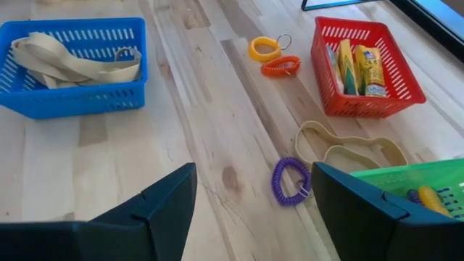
To centre the red plastic basket @ (367, 33) in the photo, should the camera be panned right or left?
[A] left
[B] right
Answer: [B] right
If a spotlight crossed the photo starting at the left edge, would it light the blue plastic basket @ (92, 37) before or after lighting the centre?
[A] after
[B] before
Answer: [B] before
